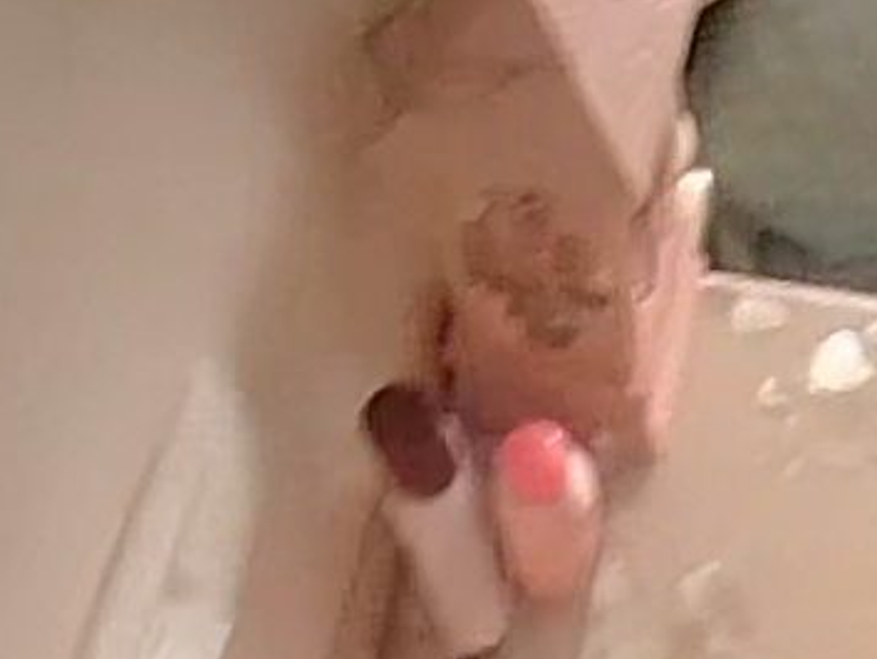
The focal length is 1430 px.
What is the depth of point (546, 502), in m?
0.57
